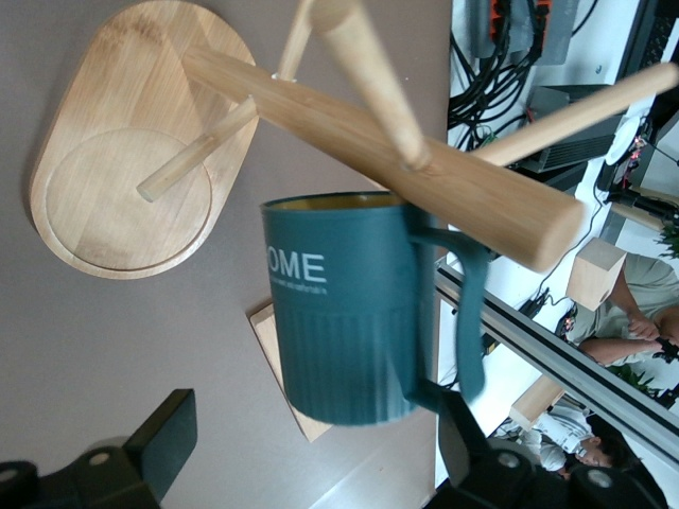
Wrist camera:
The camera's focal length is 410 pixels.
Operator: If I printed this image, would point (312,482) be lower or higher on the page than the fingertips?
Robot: Lower
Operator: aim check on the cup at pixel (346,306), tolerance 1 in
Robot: No
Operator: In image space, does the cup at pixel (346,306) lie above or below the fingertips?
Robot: Above
